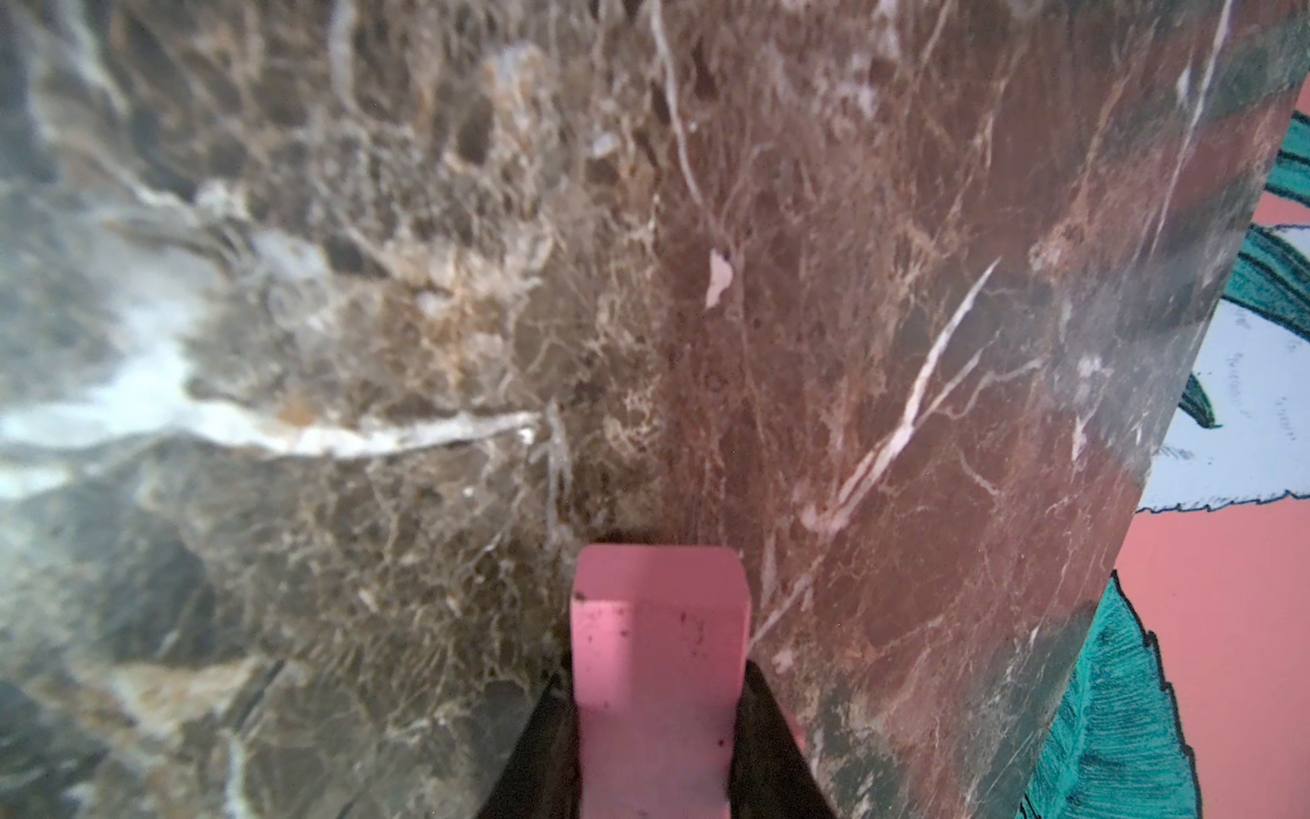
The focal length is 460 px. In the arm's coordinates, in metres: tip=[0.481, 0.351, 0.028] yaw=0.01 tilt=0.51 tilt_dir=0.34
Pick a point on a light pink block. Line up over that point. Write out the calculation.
Light pink block: at (659, 623)
Where the gripper would land: (652, 683)
Error right in the image ≈ -0.007 m
Error up in the image ≈ 0.026 m
Image right, in the arm's axes = (cos(yaw), sin(yaw)) = (cos(0.01), sin(0.01)) = (1.000, 0.010)
Image up, in the arm's axes = (-sin(yaw), cos(yaw)) = (-0.010, 1.000)
Move = error right · image right + error up · image up = -0.007 · (1.000, 0.010) + 0.026 · (-0.010, 1.000) = (-0.007, 0.026) m
Goal = tip + move = (0.481, 0.351) + (-0.007, 0.026) = (0.474, 0.377) m
Distance to move = √((-0.007)² + 0.026²) = 0.027 m
Lined up already (within 0.02 m)? 0.027 ≥ 0.02, so no
